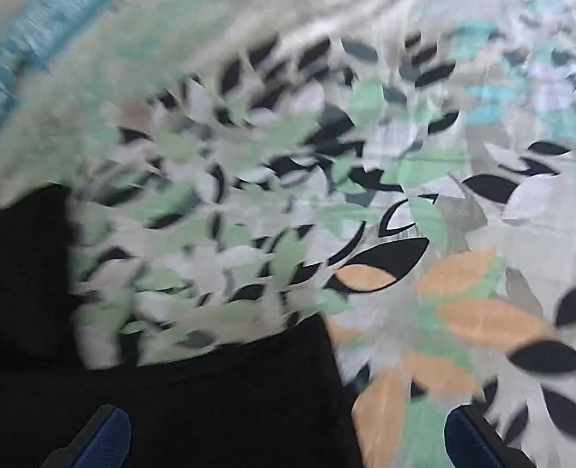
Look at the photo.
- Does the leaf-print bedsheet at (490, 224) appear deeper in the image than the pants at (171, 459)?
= Yes
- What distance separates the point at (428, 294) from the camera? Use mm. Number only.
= 179
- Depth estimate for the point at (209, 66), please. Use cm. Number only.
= 35.7
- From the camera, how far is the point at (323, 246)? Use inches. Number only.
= 8.3
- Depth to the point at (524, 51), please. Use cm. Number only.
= 24.7
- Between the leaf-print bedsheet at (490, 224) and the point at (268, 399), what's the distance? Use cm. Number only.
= 15.1
